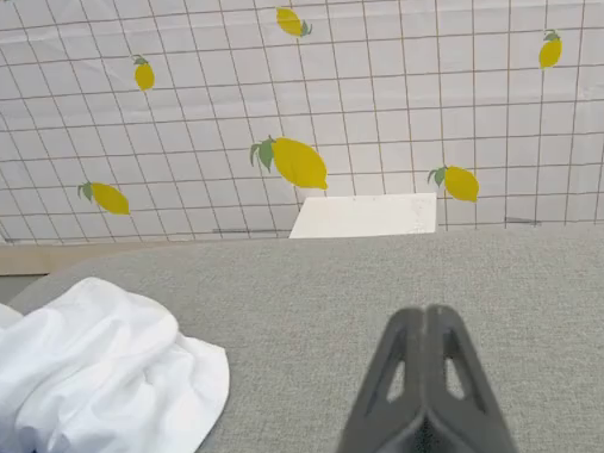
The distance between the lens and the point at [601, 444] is 22.7 cm.
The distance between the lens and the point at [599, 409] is 24.3 cm.
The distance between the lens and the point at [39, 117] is 100.5 cm.
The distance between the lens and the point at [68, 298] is 31.6 cm.
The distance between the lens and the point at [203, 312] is 37.9 cm.
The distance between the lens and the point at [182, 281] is 42.3 cm.
